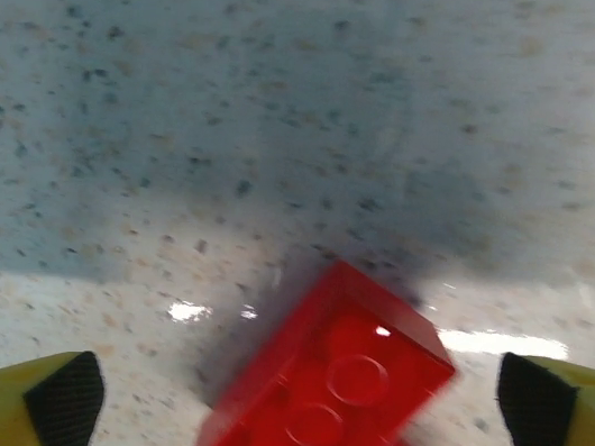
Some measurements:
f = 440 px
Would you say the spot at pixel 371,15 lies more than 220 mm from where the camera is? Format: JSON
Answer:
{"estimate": false}
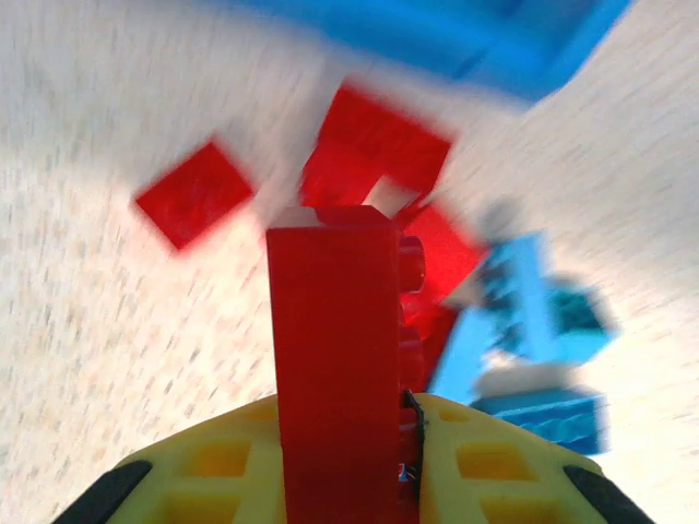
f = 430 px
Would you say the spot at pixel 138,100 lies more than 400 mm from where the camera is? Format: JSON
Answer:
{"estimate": false}
